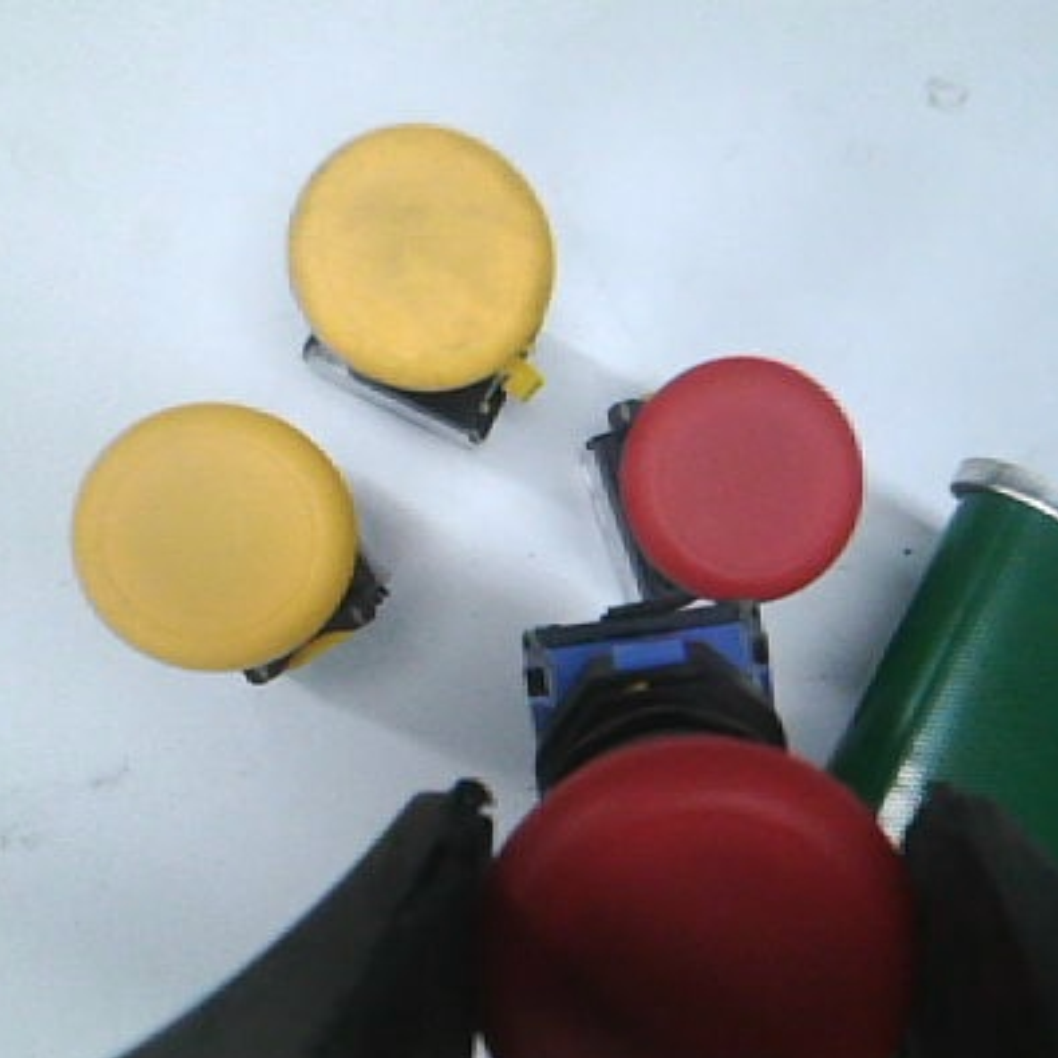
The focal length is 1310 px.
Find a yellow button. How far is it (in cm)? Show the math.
Position in the image: (419, 229)
Opposite edges: (290, 258), (553, 258)
Size in the image = 553 - 290 = 263 px
True size ≈ 3.8 cm
Distance = focal length × true size / size in the image = 1310 × 3.8 / 263 = 18.9 cm
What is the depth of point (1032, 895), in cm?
10.2
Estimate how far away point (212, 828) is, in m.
0.262
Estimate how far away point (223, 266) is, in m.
0.263
